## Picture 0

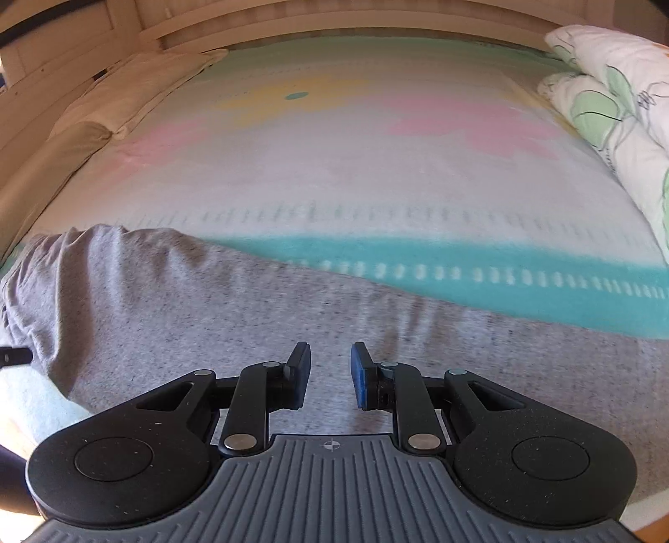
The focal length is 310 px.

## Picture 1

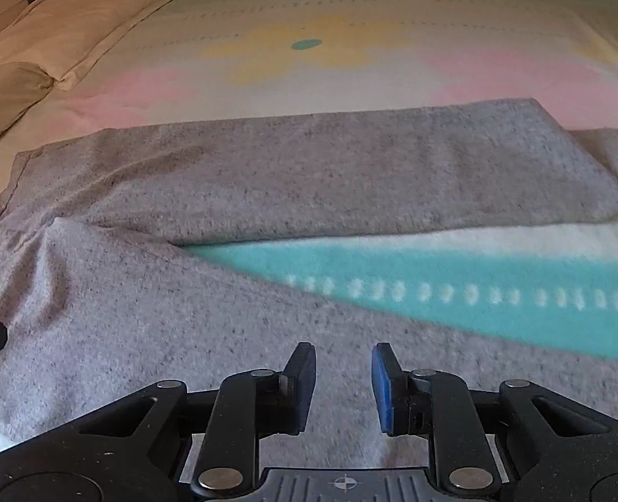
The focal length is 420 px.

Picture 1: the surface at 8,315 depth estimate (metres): 0.322
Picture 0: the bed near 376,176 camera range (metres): 0.367
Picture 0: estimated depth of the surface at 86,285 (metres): 0.272
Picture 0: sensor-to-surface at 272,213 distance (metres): 0.348
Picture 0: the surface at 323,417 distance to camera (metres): 0.201
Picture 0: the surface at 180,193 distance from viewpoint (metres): 0.406
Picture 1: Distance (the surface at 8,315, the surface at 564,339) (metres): 0.463
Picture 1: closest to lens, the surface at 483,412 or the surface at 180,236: surface at 483,412
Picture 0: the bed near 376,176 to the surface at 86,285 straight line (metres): 0.370
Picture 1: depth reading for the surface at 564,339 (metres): 0.252
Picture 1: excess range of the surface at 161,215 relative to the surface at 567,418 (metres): 0.298
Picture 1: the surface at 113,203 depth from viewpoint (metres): 0.401
